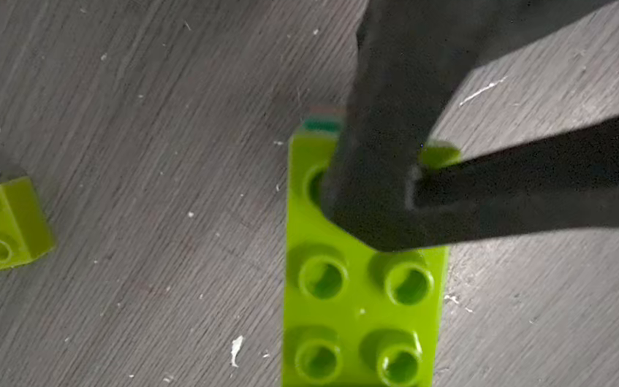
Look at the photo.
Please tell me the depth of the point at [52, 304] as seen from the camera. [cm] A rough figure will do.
Estimated at 23 cm.

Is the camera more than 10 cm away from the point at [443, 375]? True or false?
True

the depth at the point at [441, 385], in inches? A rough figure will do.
Roughly 9 in from the viewpoint.

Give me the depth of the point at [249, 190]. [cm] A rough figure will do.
I'd estimate 22 cm.

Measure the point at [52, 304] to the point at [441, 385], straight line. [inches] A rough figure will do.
My estimate is 7 in.

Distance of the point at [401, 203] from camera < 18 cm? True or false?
True

